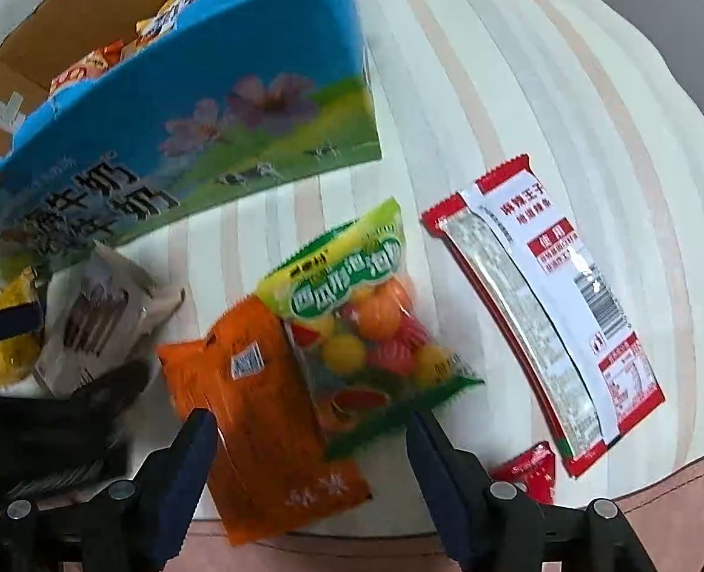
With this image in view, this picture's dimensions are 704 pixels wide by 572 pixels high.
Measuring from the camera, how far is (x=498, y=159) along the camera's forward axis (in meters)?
0.148

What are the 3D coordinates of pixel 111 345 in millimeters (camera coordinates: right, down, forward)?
(-119, 28, 157)

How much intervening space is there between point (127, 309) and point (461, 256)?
0.154 m

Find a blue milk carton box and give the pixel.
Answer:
[205,138]

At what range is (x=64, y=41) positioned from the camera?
0.222 m

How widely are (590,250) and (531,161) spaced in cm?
4.5

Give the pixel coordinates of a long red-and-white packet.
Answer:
[550,308]

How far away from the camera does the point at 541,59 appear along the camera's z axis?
0.155 meters

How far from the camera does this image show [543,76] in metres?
0.152

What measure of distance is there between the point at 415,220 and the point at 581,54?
0.153 m

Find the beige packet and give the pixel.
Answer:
(96, 320)

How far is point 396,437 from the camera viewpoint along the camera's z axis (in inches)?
5.43

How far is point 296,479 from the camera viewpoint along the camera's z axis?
0.457 feet

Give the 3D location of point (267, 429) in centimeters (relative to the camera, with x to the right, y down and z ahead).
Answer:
(-3.5, 6.0, 14.6)

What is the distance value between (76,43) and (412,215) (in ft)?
1.194

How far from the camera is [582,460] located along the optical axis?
114mm

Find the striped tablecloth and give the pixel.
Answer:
(526, 59)

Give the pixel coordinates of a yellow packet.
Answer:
[11, 344]

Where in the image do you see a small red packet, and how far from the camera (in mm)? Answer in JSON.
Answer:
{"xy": [526, 469], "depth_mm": 117}

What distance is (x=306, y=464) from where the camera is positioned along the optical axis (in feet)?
0.459
